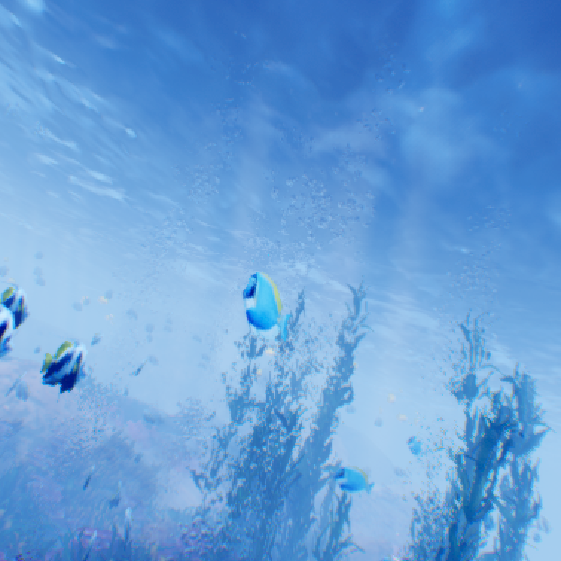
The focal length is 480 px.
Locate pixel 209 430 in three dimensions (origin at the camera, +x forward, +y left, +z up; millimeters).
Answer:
(40693, 6008, -12312)

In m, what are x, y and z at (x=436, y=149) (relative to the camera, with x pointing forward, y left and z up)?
(13.00, -4.30, 3.66)

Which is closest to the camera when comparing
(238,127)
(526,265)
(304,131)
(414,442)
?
(414,442)

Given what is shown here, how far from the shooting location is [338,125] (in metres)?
13.4

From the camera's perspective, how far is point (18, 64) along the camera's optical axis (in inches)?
619

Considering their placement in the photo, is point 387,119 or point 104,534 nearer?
point 104,534

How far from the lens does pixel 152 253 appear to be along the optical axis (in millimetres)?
34693

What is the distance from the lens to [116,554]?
9.90 m

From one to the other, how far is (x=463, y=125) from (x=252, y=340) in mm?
8008

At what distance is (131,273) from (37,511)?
108 ft

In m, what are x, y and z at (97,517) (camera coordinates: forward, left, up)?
(14.57, 5.43, -6.91)

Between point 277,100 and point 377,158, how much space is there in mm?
3524

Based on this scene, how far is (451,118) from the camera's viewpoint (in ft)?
38.2

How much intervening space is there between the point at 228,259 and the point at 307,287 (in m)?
5.23

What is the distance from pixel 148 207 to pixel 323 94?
15565 mm

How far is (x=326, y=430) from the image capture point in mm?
13701

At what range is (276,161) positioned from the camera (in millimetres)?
16392

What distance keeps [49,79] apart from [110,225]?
52.1ft

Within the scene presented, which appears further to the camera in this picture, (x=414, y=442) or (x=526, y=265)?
(x=526, y=265)

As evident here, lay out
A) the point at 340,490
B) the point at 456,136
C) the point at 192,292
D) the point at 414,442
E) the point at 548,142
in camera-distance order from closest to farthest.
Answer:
the point at 414,442
the point at 548,142
the point at 456,136
the point at 340,490
the point at 192,292

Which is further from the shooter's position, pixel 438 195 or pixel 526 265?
pixel 526 265

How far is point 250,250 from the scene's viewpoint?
1047 inches

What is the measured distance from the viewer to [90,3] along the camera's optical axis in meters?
11.8
